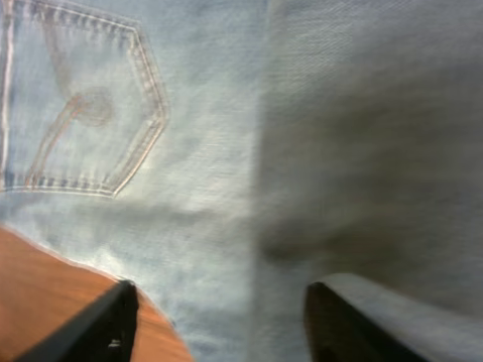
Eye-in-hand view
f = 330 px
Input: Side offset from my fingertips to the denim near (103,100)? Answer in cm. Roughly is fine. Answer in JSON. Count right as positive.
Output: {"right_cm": -8}
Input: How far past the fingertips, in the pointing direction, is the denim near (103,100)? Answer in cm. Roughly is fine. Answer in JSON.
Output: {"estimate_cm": 15}
